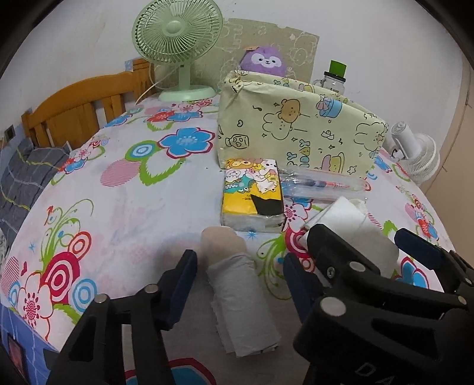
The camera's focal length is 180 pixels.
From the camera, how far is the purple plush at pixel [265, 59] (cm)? 40.2
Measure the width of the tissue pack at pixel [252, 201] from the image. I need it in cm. 4.7
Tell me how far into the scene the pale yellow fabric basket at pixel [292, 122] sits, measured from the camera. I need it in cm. 15.5
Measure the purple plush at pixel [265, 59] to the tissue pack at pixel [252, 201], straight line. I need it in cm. 51.1
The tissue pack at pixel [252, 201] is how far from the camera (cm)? 13.7
